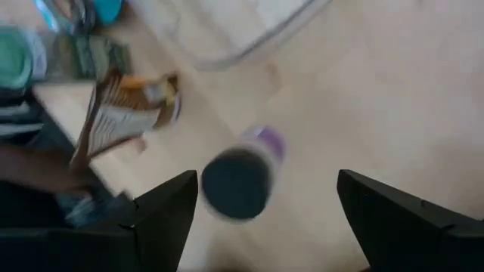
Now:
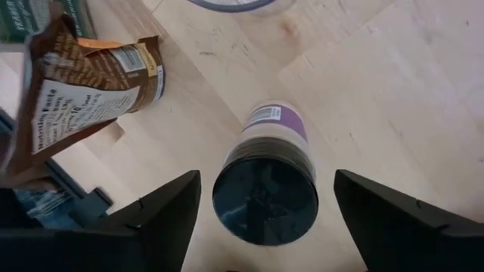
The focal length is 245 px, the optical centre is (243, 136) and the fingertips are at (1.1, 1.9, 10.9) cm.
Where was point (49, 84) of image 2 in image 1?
[103, 106]
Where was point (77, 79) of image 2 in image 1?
[120, 104]
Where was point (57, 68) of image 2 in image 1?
[109, 97]
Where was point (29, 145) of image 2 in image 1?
[86, 148]
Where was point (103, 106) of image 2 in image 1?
[134, 122]
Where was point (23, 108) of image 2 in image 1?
[87, 123]
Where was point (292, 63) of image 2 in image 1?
[275, 94]
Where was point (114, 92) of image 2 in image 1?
[142, 113]
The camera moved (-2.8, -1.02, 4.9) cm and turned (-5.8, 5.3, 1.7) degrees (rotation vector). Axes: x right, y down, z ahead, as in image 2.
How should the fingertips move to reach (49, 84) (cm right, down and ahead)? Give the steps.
In image 1: (103, 106)
Lens distortion: small
Without the rotation = (103, 106) rotated by (5.8, -5.3, -1.7) degrees = (67, 83)
Parallax in x = 67 - 49 = 18 px
Pixels from centre = 67 - 243 = -176 px
Depth = (focal length × move right - pixels from centre × move ahead) / parallax = (245 × (-2.8) - (-176) × 4.9) / 18 = (-686 - (-862.4)) / 18 = 176.4 / 18 = 9.8 cm
Right of the camera ≈ -7.9 cm
Down from the camera ≈ -2.1 cm
From the fingertips = (right, down, depth) - fingertips = (-7.9, -2.1, 9.8) - (1.1, 1.9, 10.9) = (-9.0, -4.0, -1.1) cm
Between the fingers? no
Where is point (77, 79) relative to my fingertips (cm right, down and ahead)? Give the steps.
In image 1: (120, 104)
Lens distortion: small
Without the rotation = (120, 104) rotated by (5.8, -5.3, -1.7) degrees = (86, 80)
Parallax in x = 86 - 77 = 9 px, too small to triangulate
Depth ≈ 11.7 cm
Right of the camera ≈ -8.1 cm
Down from the camera ≈ -2.8 cm
From the fingertips = (right, down, depth) - fingertips = (-8.1, -2.8, 11.7) - (1.1, 1.9, 10.9) = (-9.2, -4.7, 0.8) cm
Between the fingers? no
